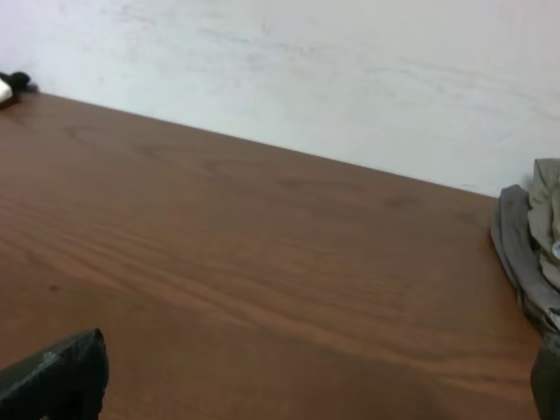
If you measured from the camera, would the pale wall seen at <363, 51> or the spot at pixel <152, 218> be closer?
the spot at pixel <152, 218>
Next: the spot at pixel <111, 160> or the spot at pixel <291, 284>, which is closer to the camera?
the spot at pixel <291, 284>
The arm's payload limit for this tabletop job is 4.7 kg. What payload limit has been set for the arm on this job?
4.7 kg
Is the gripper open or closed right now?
It looks open
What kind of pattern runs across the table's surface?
It has a wood grain pattern with wavy streaks and lines.
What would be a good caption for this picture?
A gripper's view of a mostly empty brown tabletop with some grey fabric at its right edge.
